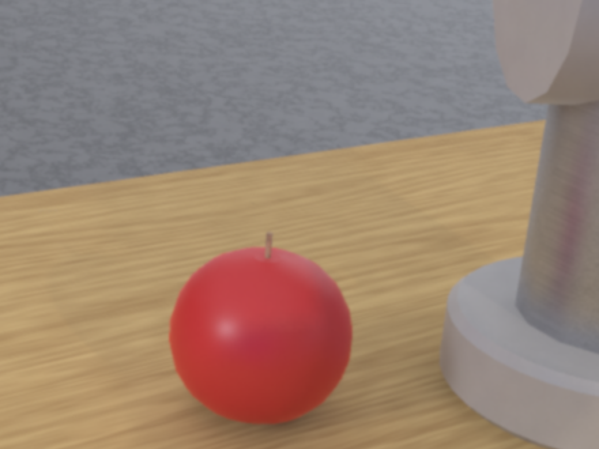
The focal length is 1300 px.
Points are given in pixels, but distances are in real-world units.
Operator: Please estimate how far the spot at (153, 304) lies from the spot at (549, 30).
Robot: 23.7 centimetres.
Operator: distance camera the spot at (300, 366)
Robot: 48.9 centimetres.
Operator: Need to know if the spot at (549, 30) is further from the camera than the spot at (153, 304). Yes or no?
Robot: No.
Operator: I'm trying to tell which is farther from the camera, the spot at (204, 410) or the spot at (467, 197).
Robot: The spot at (467, 197).
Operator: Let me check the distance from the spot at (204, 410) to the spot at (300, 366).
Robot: 5.9 centimetres.
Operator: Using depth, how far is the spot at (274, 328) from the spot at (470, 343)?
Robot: 9.7 centimetres.
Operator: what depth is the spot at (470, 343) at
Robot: 53.8 centimetres.
